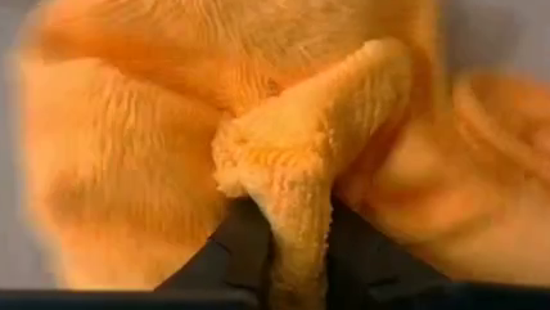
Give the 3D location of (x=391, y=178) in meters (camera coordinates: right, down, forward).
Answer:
(0.028, 0.006, 0.105)

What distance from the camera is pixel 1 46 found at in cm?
11.8

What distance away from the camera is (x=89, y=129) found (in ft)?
0.312

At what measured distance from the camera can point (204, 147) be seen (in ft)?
0.331

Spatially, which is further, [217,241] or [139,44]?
[139,44]

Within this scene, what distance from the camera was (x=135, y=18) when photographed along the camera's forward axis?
0.318 feet

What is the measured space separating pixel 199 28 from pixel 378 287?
0.229 ft

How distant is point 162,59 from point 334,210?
2.17 inches

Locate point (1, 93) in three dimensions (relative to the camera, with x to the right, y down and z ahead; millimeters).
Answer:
(-85, -19, 123)

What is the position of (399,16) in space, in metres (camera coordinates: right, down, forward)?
(0.031, -0.035, 0.105)

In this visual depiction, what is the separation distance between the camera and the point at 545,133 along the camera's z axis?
112 mm

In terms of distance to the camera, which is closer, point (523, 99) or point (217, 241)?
point (217, 241)

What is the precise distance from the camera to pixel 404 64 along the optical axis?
0.333ft

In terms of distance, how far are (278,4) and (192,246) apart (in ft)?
0.201

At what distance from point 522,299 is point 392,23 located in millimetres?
81

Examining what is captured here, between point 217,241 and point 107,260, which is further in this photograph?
point 107,260

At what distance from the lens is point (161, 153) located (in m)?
0.096

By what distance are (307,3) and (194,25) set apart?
2.8cm

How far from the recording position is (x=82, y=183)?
0.094 meters

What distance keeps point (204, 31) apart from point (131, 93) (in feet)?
0.076

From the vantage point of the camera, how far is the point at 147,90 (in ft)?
0.319
